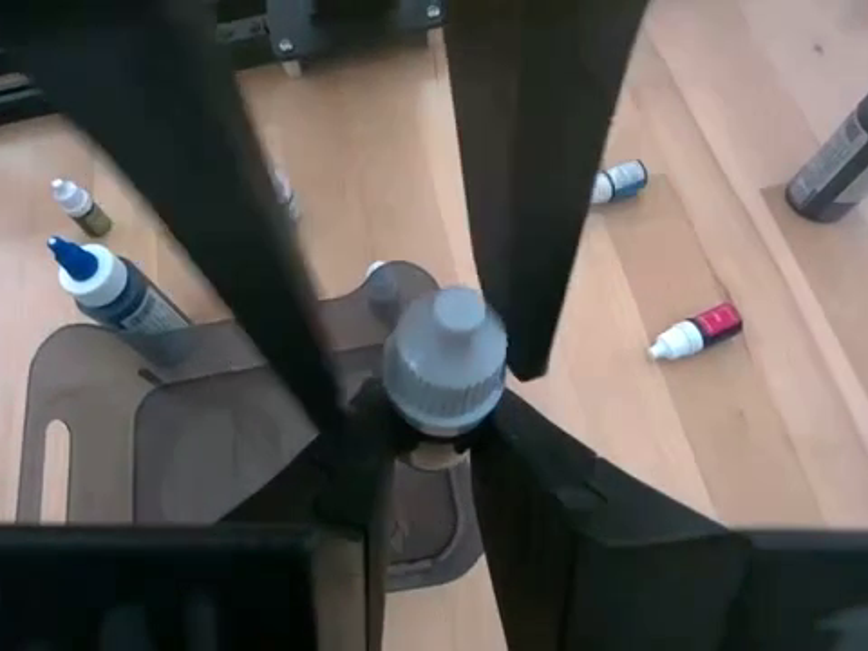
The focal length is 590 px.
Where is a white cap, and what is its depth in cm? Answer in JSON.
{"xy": [445, 342], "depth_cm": 7.9}
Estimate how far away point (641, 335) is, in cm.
32.7
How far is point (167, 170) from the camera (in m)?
0.06
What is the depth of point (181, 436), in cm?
33.8
